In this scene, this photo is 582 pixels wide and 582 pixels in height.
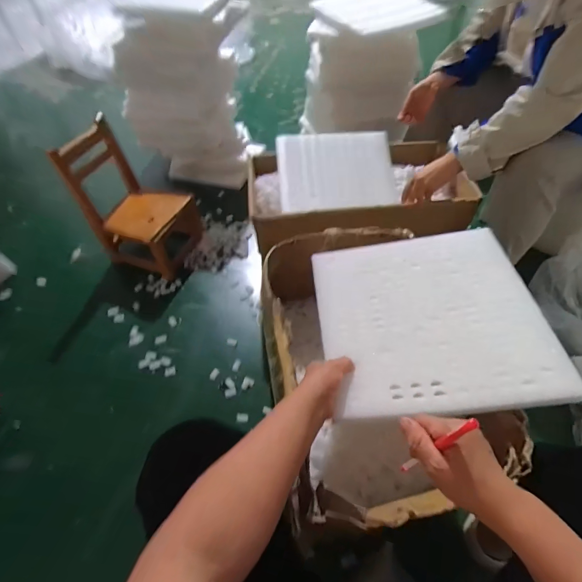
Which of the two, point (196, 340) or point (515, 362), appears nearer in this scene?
point (515, 362)

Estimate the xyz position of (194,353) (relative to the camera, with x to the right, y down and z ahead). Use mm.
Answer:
(-279, 181, 1005)

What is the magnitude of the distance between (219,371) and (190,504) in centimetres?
65.1

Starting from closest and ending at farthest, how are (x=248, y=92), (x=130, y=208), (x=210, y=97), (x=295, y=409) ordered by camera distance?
(x=295, y=409) → (x=130, y=208) → (x=210, y=97) → (x=248, y=92)

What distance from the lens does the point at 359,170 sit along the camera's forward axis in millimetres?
1049

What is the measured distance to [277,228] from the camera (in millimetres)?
897

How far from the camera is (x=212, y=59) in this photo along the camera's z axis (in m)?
1.274

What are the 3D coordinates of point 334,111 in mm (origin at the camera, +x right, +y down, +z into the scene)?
(158, -642, 1253)

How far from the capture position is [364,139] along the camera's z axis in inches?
42.15

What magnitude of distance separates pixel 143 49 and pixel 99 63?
1.304 metres

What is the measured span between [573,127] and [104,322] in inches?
50.62

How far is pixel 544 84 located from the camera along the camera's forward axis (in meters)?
0.736

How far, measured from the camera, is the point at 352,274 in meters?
0.633

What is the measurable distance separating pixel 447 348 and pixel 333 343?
174mm

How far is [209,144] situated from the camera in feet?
4.393

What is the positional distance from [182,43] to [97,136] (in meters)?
0.432

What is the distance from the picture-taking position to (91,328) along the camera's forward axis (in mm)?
999

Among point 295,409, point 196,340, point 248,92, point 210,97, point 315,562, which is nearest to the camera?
point 295,409

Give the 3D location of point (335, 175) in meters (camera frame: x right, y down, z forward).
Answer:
(0.133, -0.347, 1.047)

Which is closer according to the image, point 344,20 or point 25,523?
point 25,523

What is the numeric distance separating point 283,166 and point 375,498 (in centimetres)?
87.0

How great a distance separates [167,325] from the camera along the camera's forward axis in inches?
41.17

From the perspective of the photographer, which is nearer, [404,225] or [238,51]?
[404,225]
